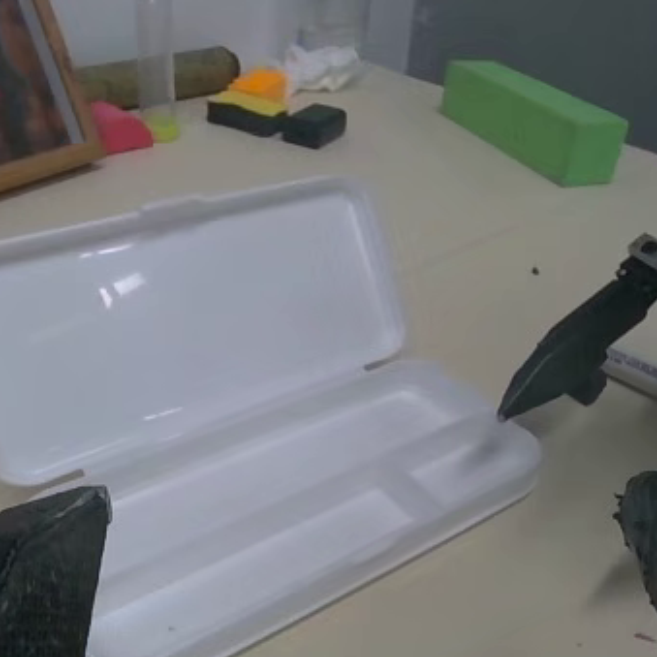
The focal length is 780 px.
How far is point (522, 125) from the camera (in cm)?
65.5
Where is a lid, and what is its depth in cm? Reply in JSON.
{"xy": [103, 342], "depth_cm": 30.7}
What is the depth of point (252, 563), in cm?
27.3
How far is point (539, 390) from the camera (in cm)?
31.5
